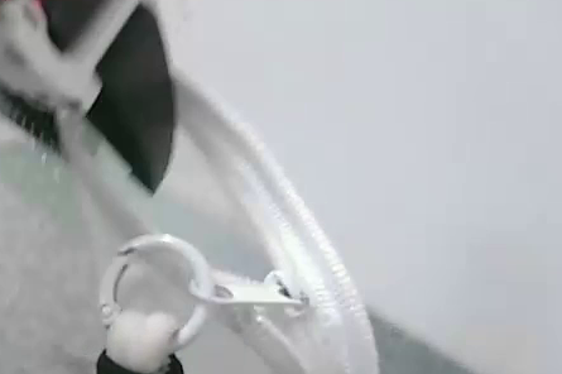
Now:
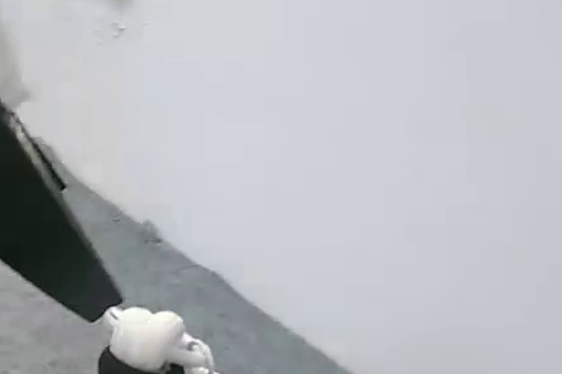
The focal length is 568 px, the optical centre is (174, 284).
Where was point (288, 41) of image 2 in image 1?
out of view
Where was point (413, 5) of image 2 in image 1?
out of view
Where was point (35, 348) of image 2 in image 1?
hidden
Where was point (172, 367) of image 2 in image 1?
on the gripper
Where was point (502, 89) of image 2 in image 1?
out of view
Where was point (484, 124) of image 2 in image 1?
out of view
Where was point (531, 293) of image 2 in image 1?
out of view
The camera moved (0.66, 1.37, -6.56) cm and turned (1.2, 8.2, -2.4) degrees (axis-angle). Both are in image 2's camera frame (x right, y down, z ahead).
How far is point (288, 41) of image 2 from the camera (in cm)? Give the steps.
Match in image 1: out of view, so can't triangulate
Depth by eye ≈ 53.5 cm
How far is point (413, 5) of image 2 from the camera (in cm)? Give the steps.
Match in image 1: out of view, so can't triangulate
Depth by eye ≈ 46.2 cm
